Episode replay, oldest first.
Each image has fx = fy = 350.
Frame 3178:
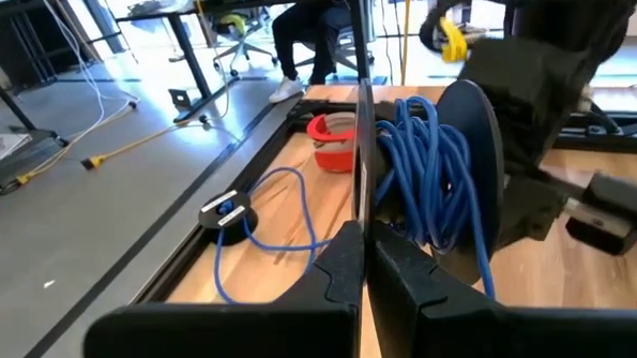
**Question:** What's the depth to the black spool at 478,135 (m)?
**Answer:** 0.12 m

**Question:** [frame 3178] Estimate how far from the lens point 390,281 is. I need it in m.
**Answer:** 0.07 m

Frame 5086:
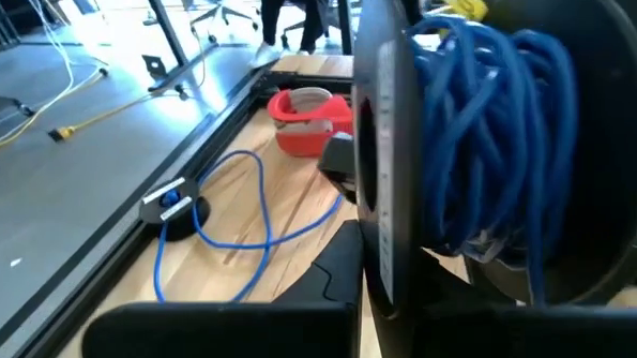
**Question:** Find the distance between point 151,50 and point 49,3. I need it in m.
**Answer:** 1.57 m

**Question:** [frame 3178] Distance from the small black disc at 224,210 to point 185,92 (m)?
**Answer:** 3.07 m

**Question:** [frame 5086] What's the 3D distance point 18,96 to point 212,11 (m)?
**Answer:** 1.83 m

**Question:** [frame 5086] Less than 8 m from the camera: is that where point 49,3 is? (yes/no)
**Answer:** yes

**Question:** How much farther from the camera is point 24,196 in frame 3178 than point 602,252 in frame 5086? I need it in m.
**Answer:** 2.31 m

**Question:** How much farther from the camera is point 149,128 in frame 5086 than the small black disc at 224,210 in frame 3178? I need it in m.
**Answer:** 1.93 m

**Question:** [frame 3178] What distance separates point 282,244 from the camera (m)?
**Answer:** 0.42 m

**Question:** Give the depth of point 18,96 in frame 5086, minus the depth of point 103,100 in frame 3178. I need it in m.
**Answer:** -0.67 m

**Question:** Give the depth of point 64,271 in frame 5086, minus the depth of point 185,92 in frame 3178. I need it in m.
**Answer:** -1.66 m

